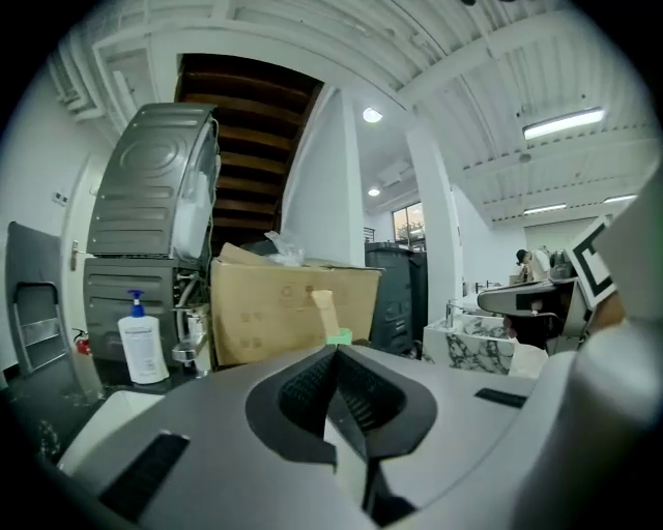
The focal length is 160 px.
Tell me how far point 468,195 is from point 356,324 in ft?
12.132

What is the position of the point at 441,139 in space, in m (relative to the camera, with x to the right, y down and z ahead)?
(1.439, -1.708, 1.466)

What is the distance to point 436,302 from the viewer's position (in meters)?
1.169

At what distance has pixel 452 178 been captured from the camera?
2.080 m

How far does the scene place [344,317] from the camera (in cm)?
50.5

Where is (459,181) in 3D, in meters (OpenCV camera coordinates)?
(2.250, -1.543, 2.127)

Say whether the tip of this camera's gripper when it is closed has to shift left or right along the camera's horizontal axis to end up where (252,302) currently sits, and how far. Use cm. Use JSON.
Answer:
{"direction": "left", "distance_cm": 20.9}

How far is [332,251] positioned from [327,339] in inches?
26.58

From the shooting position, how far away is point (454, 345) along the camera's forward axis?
1.971ft

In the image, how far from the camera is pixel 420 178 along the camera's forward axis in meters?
1.279

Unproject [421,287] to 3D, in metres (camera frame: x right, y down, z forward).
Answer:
(0.848, 0.183, 1.384)

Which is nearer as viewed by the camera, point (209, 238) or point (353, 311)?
point (353, 311)

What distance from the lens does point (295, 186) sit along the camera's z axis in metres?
1.797

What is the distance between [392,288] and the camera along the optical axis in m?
1.100

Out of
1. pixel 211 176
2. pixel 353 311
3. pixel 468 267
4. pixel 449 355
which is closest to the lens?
pixel 353 311

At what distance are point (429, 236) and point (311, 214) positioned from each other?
1053mm

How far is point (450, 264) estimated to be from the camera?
3.555 ft

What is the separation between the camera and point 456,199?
4666mm

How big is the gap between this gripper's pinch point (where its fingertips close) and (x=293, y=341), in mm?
366

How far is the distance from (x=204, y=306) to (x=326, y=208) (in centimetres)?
95.3

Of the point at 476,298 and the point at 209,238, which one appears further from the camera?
the point at 476,298

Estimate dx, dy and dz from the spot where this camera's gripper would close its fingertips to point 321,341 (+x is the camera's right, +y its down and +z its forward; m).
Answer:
(-0.042, 0.176, 0.356)

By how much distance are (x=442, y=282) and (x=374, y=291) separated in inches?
36.75

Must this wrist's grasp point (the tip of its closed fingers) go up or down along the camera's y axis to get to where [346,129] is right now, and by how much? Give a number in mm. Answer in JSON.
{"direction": "up", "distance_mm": 1011}

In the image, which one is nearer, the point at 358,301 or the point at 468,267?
the point at 358,301

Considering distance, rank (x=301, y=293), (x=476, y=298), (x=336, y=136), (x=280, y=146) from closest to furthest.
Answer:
(x=301, y=293), (x=336, y=136), (x=280, y=146), (x=476, y=298)

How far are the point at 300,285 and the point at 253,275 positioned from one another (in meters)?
0.126
